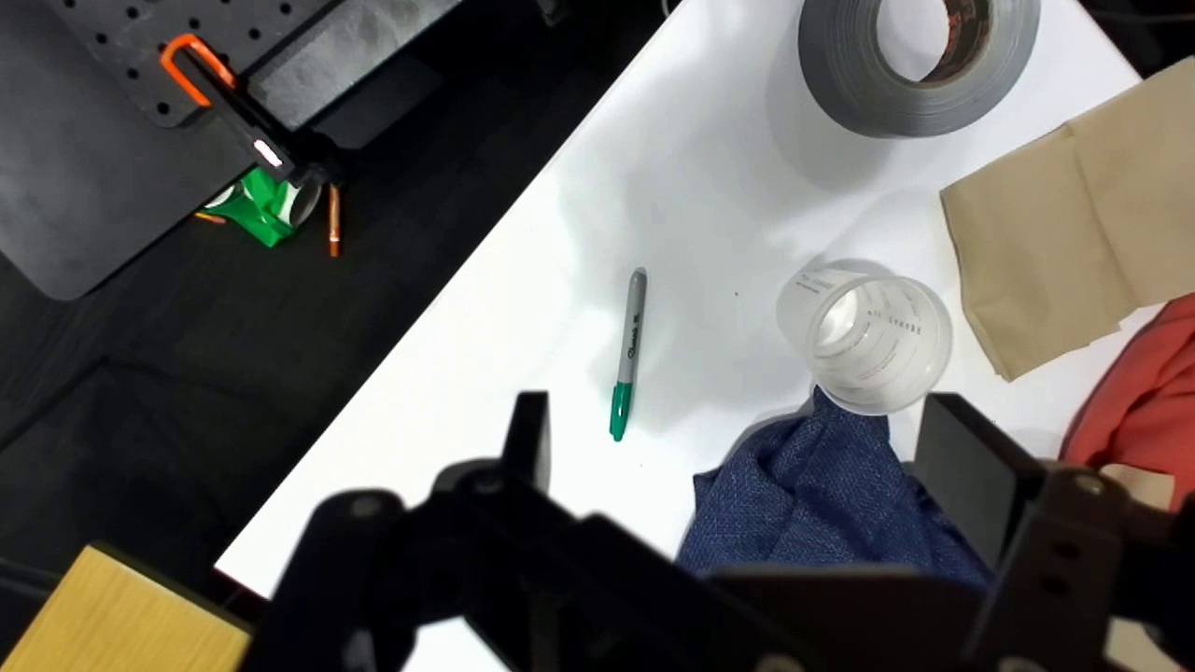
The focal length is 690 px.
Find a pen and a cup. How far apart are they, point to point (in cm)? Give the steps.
Pen: pixel (627, 356), depth ≈ 52.7 cm
Cup: pixel (863, 336), depth ≈ 51.9 cm
Offset in the image plane ≈ 17.8 cm
Depth offset = 52.7 - 51.9 = 0.8 cm
Distance = √(offset in the image plane² + depth offset²) = √(17.8² + 0.8²) = 17.8 cm
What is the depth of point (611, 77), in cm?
118.0
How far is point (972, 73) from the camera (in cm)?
45.1
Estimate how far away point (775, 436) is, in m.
0.55
